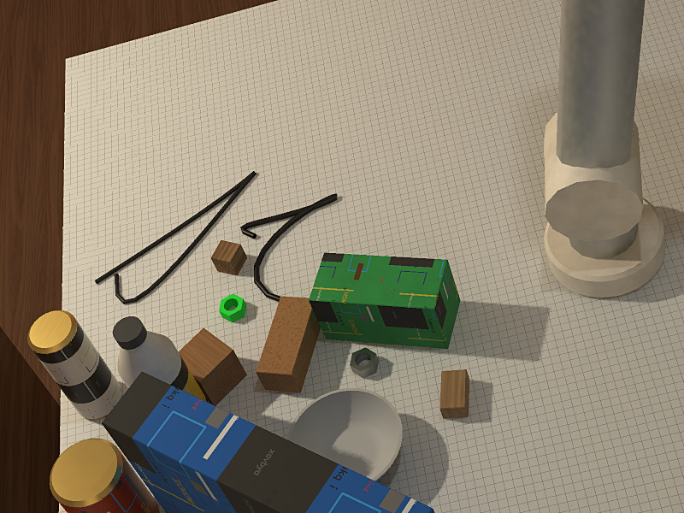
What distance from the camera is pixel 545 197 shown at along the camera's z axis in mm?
1379

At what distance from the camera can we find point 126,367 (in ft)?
4.556

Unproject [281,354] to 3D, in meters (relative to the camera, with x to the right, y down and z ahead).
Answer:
(-0.062, 0.101, 1.477)

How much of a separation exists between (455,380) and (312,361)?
16.6cm

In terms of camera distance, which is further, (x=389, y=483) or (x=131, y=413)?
(x=389, y=483)

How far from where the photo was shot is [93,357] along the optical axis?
147.5 centimetres

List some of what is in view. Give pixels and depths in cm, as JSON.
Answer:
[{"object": "box", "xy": [386, 299], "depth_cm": 143.9}]

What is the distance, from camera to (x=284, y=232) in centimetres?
162.5

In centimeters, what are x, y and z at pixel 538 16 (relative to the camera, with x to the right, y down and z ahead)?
(23.8, -29.1, 173.8)

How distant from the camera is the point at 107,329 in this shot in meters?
1.604

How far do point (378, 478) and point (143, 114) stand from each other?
655 millimetres

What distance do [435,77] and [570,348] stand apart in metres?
0.433

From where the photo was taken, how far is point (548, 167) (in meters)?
1.387

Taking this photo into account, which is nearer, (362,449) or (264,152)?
(362,449)

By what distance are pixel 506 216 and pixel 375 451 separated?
31.2 centimetres

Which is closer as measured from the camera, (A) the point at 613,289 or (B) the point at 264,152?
(A) the point at 613,289

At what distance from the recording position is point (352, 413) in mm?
1439

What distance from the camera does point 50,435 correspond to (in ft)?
8.027
